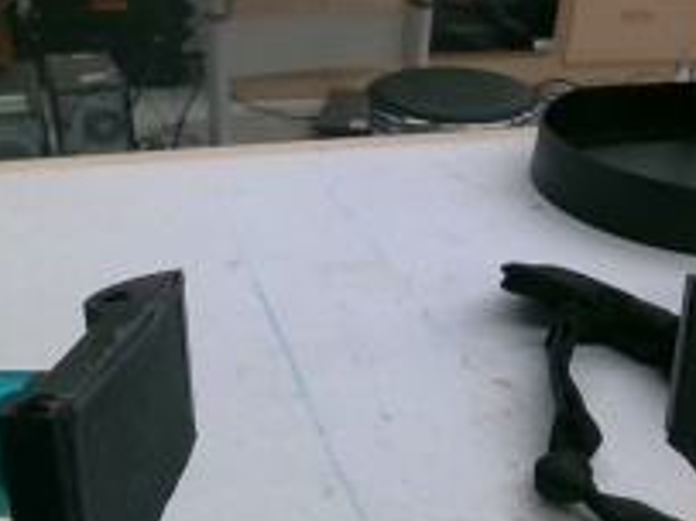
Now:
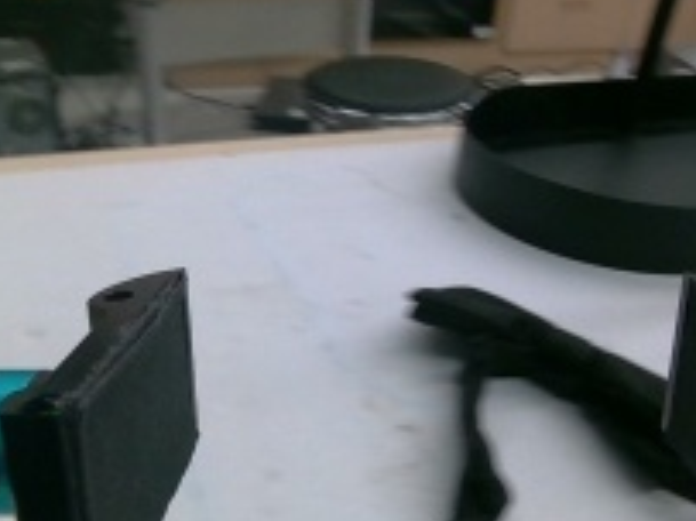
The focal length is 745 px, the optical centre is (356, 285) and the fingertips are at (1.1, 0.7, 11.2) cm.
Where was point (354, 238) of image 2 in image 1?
[443, 223]
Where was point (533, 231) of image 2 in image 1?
[608, 220]
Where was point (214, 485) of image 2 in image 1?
[335, 423]
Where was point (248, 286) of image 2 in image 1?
[349, 262]
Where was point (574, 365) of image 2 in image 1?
[655, 331]
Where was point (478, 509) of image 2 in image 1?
[572, 444]
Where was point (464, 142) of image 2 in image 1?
[541, 139]
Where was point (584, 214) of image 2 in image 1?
[658, 204]
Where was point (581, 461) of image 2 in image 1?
[662, 414]
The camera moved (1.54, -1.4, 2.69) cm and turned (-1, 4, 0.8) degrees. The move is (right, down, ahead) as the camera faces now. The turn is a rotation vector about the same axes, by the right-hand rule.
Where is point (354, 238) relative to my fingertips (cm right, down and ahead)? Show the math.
Same point in image 1: (443, 223)
Lens distortion: small
With the camera's turn undone = (443, 223) rotated by (1, -4, -0.8) degrees = (390, 209)
Disparity in x = 390 - 354 = 36 px
Pixels from centre = 390 - 356 = 34 px
Depth = (focal length * move right - pixels from centre * move ahead) / disparity = (745 * 1.54 - 34 * 2.69) / 36 = (1147.3 - 91.46) / 36 = 1055.84 / 36 = 29.3 cm
Right of the camera = (x - centre x) * depth / focal length = (354 - 356) * 29.3 / 745 = -0.1 cm
Down from the camera = (y - centre y) * depth / focal length = (238 - 285) * 29.3 / 745 = -1.8 cm
Offset = (right, down, depth) - fingertips = (-0.1, -1.8, 29.3) - (1.1, 0.7, 11.2) = (-1.2, -2.5, 18.1) cm
Is that point where the fingertips would close? no
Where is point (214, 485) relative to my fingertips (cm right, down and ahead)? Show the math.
Same point in image 1: (335, 423)
Lens distortion: small
With the camera's turn undone = (335, 423) rotated by (1, -4, -0.8) degrees = (285, 411)
Disparity in y = 411 - 485 = -74 px
Pixels from centre = 411 - 285 = 126 px
Depth = (focal length * move down - pixels from centre * move ahead) / disparity = (745 * (-1.4) - 126 * 2.69) / (-74) = (-1043 - 338.94) / (-74) = -1381.94 / (-74) = 18.7 cm
Right of the camera = (x - centre x) * depth / focal length = (214 - 356) * 18.7 / 745 = -3.6 cm
Down from the camera = (y - centre y) * depth / focal length = (485 - 285) * 18.7 / 745 = 5.0 cm
Offset = (right, down, depth) - fingertips = (-3.6, 5.0, 18.7) - (1.1, 0.7, 11.2) = (-4.7, 4.3, 7.5) cm
Is that point where the fingertips would close? no
